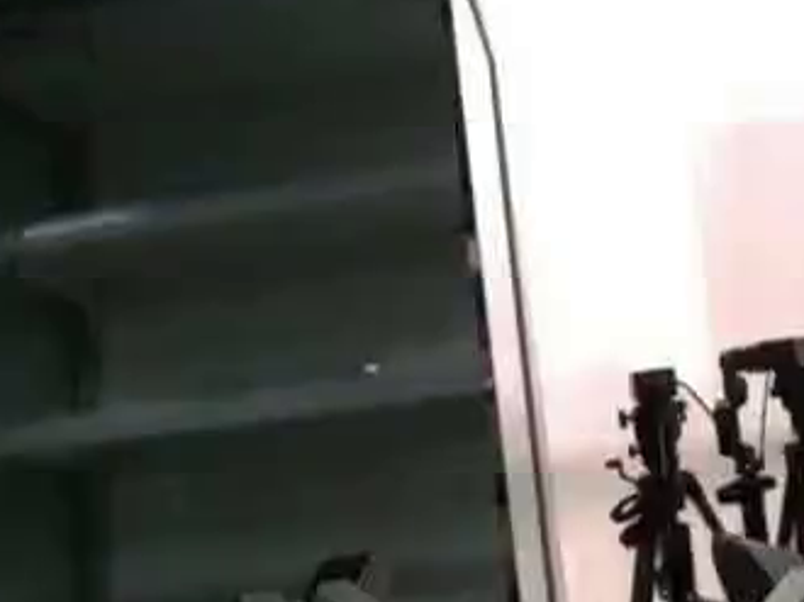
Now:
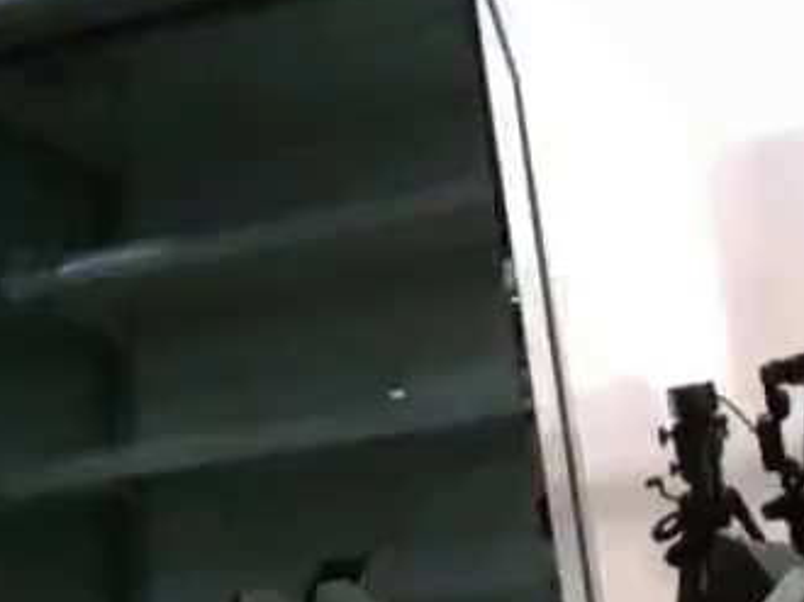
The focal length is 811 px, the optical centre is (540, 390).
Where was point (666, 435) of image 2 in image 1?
[626, 418]
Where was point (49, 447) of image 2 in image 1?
[12, 411]
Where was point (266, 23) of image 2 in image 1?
out of view
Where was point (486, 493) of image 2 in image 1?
[449, 469]
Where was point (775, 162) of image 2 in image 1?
[747, 150]
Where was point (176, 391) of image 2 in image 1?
[142, 358]
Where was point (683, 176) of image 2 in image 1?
[655, 161]
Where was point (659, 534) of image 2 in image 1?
[616, 516]
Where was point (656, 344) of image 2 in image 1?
[623, 327]
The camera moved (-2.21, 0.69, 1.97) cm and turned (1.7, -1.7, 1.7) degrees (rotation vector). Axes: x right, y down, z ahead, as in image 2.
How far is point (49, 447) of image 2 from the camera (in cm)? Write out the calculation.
Same point in image 1: (12, 411)
Lens distortion: small
Without the rotation = (12, 411) rotated by (-1.7, 1.7, -1.7) degrees = (46, 450)
Shift in x = 46 − 49 = -3 px, too small to triangulate
Estimated depth ≈ 148.5 cm
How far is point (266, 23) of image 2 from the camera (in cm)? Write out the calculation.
Same point in image 1: out of view, so can't triangulate
Estimated depth ≈ 140.7 cm
